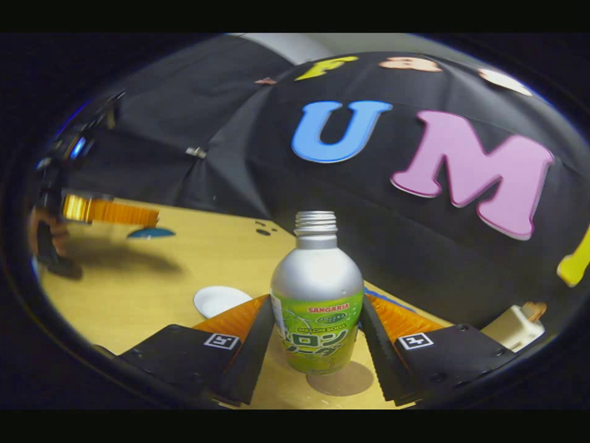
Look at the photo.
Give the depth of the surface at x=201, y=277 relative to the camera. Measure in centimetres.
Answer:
Around 26.5 cm
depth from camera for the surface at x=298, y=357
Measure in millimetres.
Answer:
Around 104 mm
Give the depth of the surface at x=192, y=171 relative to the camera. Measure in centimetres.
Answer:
Around 61.6 cm
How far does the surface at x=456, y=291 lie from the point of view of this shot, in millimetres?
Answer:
Around 253 mm
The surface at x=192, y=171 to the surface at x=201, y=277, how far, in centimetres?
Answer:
Around 54.3 cm
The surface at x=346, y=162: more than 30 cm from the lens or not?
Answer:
Yep
